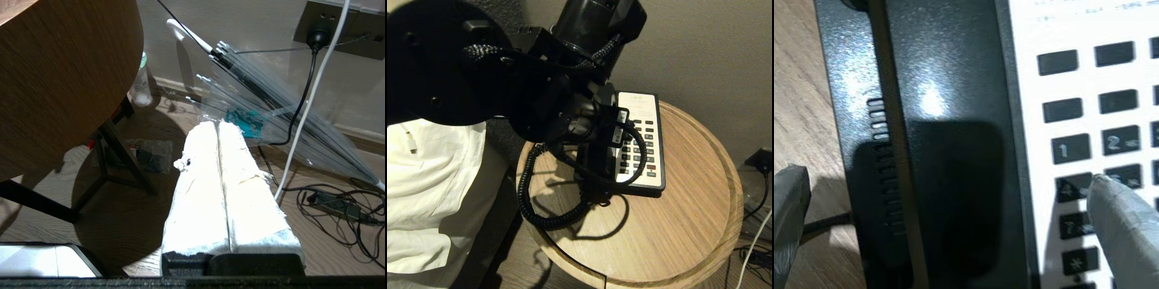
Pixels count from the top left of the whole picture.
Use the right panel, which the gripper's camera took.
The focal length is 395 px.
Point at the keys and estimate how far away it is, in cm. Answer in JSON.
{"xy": [1120, 142], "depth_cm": 14.6}
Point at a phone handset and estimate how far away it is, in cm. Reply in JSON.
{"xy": [947, 221], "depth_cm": 11.7}
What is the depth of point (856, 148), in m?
0.143
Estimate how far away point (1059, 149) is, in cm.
14.4
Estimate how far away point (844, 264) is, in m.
0.193
